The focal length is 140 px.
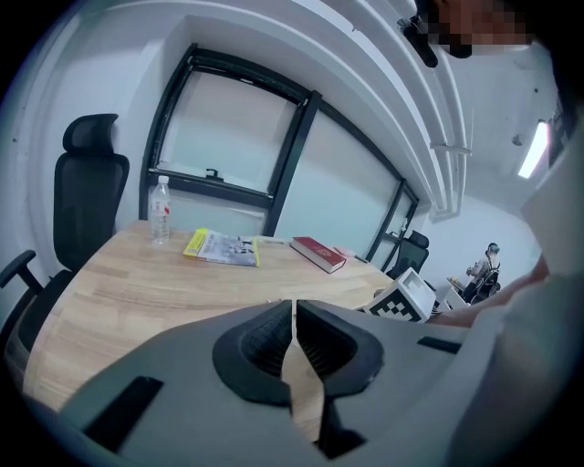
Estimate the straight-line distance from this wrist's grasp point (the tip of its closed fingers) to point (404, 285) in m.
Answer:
0.14

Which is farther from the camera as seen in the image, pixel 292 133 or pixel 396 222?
pixel 396 222

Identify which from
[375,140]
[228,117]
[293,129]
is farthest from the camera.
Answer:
[375,140]

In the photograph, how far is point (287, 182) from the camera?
3.161ft

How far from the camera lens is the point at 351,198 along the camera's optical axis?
1422 millimetres

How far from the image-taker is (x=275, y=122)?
0.83 m

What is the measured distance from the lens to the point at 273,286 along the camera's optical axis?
41.4 cm

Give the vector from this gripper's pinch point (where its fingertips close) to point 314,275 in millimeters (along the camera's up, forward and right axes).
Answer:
(-128, 445, 83)

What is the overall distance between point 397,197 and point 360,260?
1544 millimetres

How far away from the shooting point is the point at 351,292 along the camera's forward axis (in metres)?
0.52

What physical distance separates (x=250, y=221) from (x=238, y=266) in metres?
0.66

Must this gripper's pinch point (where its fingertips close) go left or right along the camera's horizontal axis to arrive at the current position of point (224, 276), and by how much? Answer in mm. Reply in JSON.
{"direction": "left", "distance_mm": 211}

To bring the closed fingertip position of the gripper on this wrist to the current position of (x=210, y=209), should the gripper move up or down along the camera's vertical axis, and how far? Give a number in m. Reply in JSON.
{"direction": "up", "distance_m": 0.220}

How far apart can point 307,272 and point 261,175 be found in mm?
767

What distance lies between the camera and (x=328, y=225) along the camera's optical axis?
4.671ft

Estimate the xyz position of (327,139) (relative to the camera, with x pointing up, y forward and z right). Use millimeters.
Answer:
(811, 1039, 299)

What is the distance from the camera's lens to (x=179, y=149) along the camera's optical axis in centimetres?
65.4

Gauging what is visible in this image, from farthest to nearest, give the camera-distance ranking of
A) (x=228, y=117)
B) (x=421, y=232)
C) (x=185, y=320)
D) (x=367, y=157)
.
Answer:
(x=421, y=232)
(x=367, y=157)
(x=228, y=117)
(x=185, y=320)

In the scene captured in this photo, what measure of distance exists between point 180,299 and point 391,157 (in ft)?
6.74

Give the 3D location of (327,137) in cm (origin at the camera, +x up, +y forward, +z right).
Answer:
(82.6, 103.2, 29.9)

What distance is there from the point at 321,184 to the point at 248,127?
75.7cm

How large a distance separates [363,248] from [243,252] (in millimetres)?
1895

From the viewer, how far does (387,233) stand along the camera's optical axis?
2.04 meters

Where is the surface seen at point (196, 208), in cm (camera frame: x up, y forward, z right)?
(17.1, 84.8, -67.5)

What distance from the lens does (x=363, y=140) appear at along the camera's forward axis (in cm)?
115.0

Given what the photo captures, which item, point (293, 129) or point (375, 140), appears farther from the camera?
point (375, 140)
